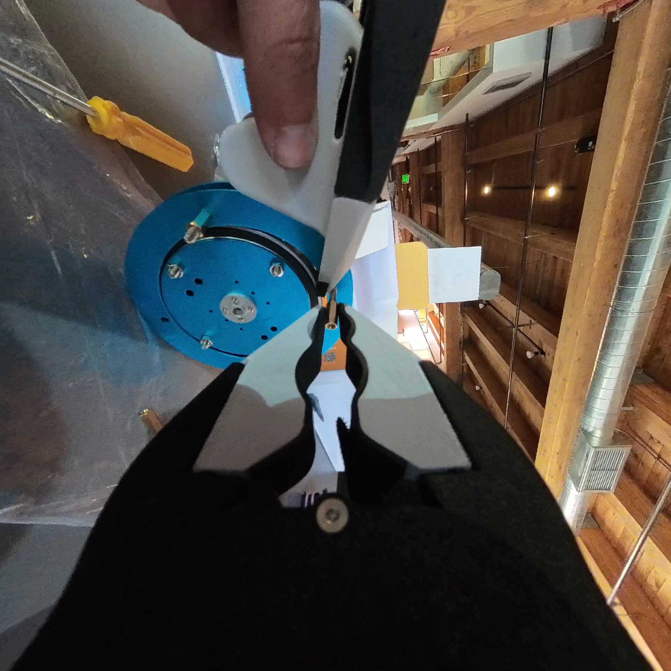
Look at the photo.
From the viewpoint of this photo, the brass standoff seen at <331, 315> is 14 centimetres away.
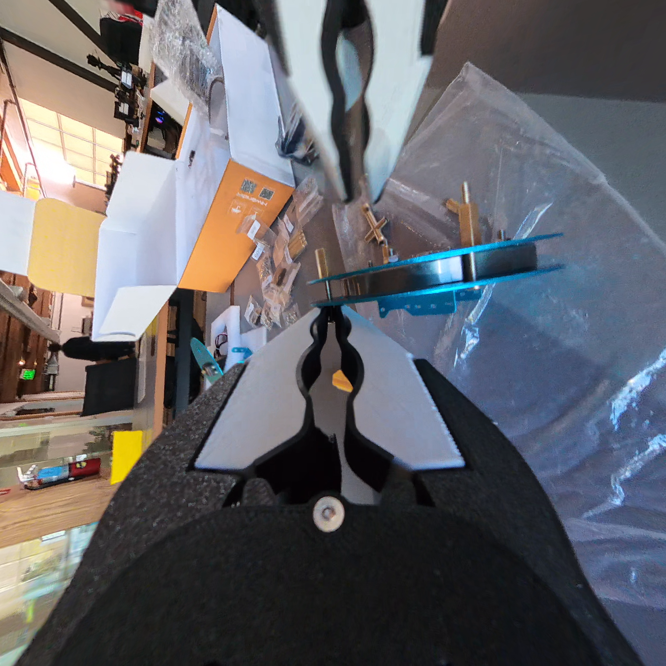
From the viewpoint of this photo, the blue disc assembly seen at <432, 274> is 10 centimetres away.
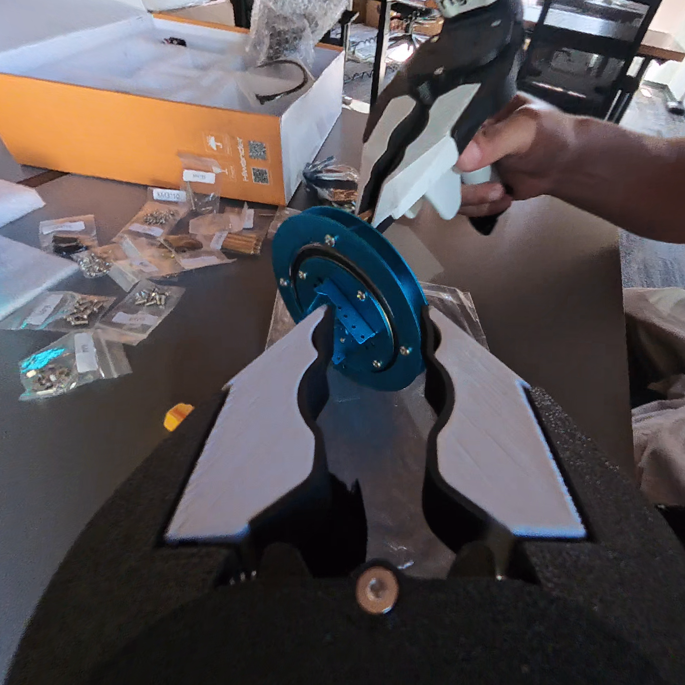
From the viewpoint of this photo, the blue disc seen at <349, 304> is 19 centimetres away.
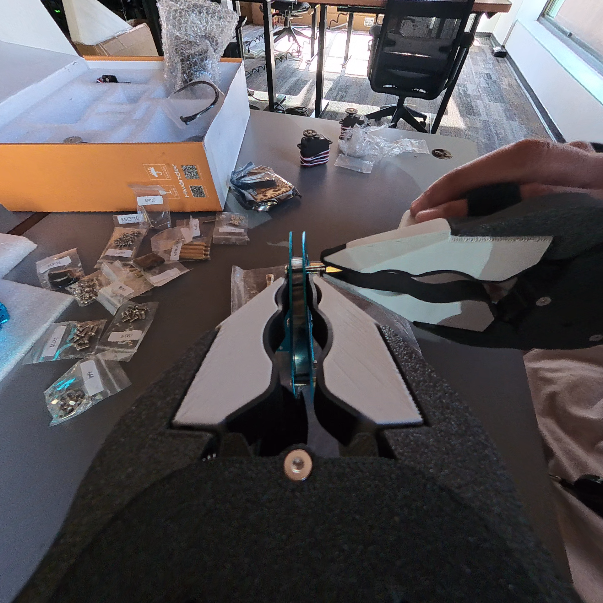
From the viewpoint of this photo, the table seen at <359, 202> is 37 centimetres away.
